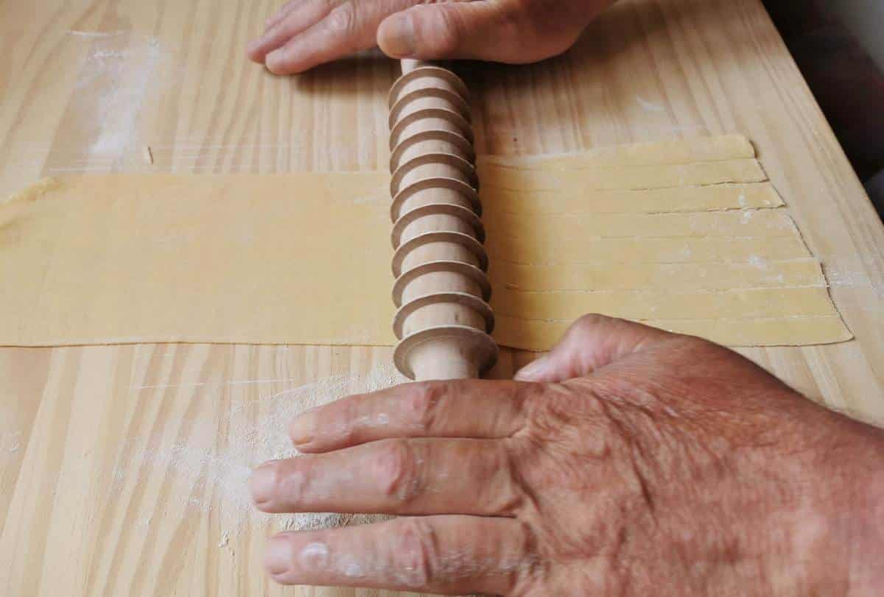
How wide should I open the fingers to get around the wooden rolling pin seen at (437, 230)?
0.04 m
